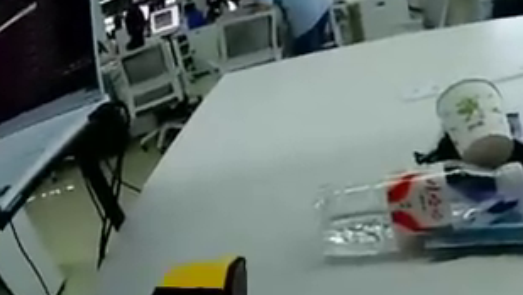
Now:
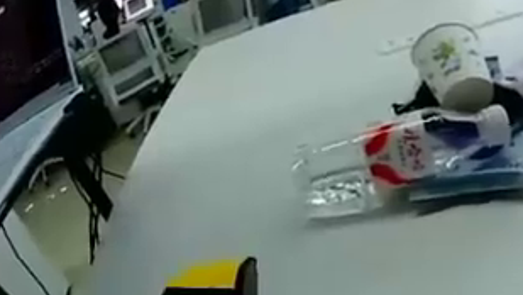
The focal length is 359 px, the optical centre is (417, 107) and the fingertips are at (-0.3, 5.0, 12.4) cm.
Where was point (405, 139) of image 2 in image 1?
[427, 190]
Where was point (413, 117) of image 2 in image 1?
[436, 169]
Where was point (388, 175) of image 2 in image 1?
[408, 222]
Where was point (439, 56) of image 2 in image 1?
[463, 111]
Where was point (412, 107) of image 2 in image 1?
[434, 158]
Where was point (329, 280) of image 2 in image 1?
out of view
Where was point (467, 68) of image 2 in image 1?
[490, 125]
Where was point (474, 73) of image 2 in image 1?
[496, 130]
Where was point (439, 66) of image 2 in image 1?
[462, 121]
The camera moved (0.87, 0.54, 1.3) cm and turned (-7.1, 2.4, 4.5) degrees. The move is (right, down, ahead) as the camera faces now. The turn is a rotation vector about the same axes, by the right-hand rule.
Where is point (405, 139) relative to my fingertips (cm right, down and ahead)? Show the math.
Same point in image 1: (427, 190)
Lens distortion: too large to triangulate
Depth by eye ≈ 26.3 cm
Right of the camera = (x - centre x) · depth / focal length = (405 - 417) · 26.3 / 359 = -0.9 cm
Down from the camera = (y - centre y) · depth / focal length = (139 - 107) · 26.3 / 359 = 2.3 cm
Offset = (right, down, depth) - fingertips = (-0.9, 2.3, 26.3) - (-0.3, 5.0, 12.4) = (-0.6, -2.7, 13.9) cm
If I closed now, would that point be between the fingertips? no
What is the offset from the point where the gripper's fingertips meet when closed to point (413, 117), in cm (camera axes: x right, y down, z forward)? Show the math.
Same point in image 1: (436, 169)
Lens distortion: small
Corrected for the turn = (436, 169) rotated by (7.1, -2.4, -4.5) degrees = (424, 123)
Parallax in x = 424 - 413 = 11 px
Pixels from centre = 424 - 417 = 7 px
Depth = (focal length · move right - pixels from centre · move ahead) / parallax = (359 · 0.87 - 7 · 1.3) / 11 = (312.33 - 9.1) / 11 = 303.23 / 11 = 27.6 cm
Right of the camera = (x - centre x) · depth / focal length = (413 - 417) · 27.6 / 359 = -0.3 cm
Down from the camera = (y - centre y) · depth / focal length = (117 - 107) · 27.6 / 359 = 0.8 cm
Offset = (right, down, depth) - fingertips = (-0.3, 0.8, 27.6) - (-0.3, 5.0, 12.4) = (0.0, -4.2, 15.2) cm
If I closed now, would that point be between the fingertips? no
